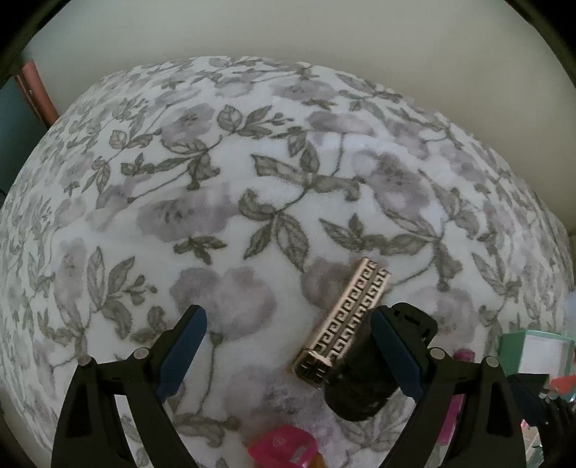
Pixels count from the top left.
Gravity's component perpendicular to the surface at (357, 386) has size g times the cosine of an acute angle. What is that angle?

19 degrees

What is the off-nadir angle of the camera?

24 degrees

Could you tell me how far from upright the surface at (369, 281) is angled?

90 degrees

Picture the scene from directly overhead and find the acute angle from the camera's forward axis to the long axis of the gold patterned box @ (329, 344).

32 degrees

